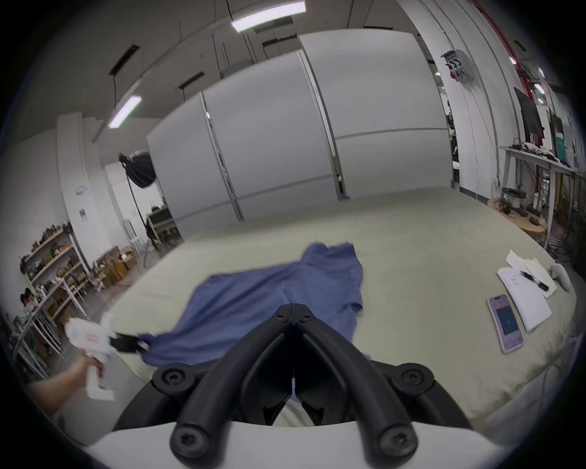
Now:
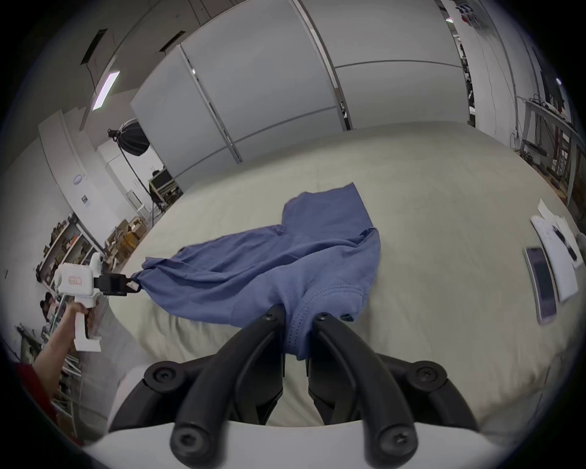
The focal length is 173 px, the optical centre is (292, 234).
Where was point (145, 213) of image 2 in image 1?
[137, 246]
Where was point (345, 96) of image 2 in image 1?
[341, 164]
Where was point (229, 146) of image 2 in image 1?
[232, 201]
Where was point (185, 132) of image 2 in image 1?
[192, 179]
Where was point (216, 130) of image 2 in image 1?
[222, 184]
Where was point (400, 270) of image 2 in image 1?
[384, 336]
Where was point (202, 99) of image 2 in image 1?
[213, 151]
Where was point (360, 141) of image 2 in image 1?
[354, 214]
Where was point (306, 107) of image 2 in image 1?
[306, 173]
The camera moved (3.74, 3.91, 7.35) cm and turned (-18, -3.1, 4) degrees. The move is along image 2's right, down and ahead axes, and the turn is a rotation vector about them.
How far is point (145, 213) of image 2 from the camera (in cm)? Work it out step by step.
Match in image 1: (137, 246)
Lens distortion: too large to triangulate
Depth ≈ 365.7 cm
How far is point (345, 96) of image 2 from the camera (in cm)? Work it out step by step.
Match in image 1: (341, 164)
Lens distortion: too large to triangulate
Depth ≈ 99.3 cm
